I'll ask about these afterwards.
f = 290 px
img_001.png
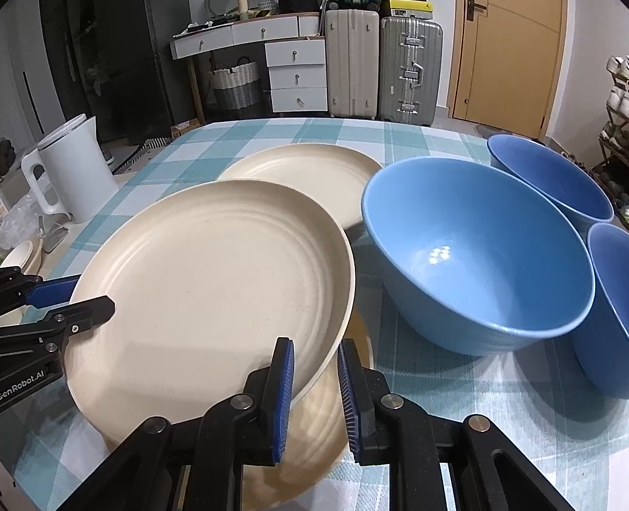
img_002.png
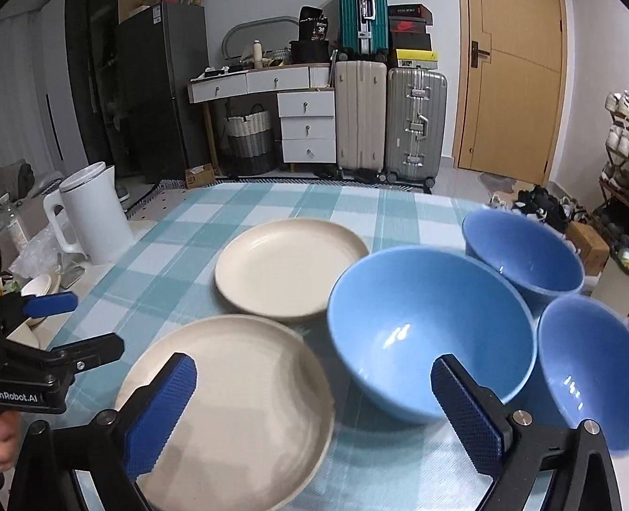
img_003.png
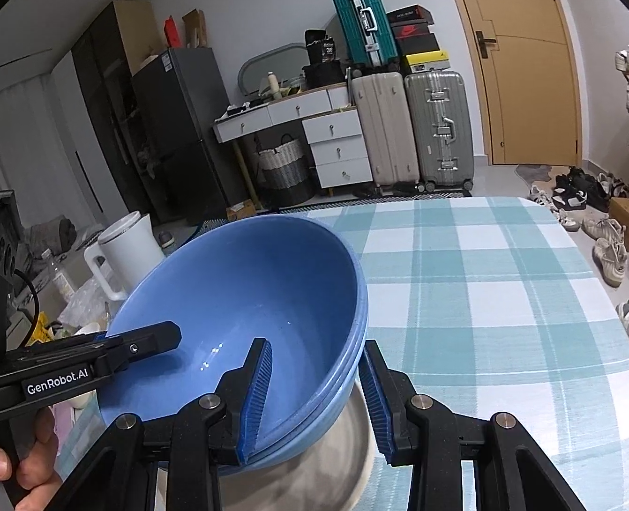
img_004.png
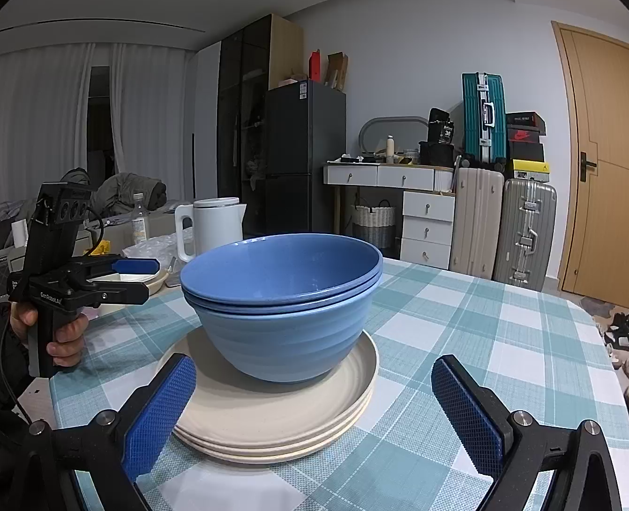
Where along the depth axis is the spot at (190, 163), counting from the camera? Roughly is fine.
~3577 millimeters
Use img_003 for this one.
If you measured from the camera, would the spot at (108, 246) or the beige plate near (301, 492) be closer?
The beige plate near (301, 492)
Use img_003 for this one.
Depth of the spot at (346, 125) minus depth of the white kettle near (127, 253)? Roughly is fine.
~1131 millimeters
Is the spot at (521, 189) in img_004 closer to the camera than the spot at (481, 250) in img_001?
No
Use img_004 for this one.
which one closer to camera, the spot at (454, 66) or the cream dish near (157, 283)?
The cream dish near (157, 283)
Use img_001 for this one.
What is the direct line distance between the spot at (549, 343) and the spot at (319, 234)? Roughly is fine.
~237 millimeters
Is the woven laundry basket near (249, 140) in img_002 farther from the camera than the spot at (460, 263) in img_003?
Yes
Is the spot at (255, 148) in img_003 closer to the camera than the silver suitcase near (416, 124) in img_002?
No
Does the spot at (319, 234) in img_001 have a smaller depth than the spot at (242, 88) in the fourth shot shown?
Yes
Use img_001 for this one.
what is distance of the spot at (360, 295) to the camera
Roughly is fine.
~249 millimeters
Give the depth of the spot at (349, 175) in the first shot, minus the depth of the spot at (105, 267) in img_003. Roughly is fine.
-416 millimeters
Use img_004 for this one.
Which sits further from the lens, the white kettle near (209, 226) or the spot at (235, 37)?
The spot at (235, 37)
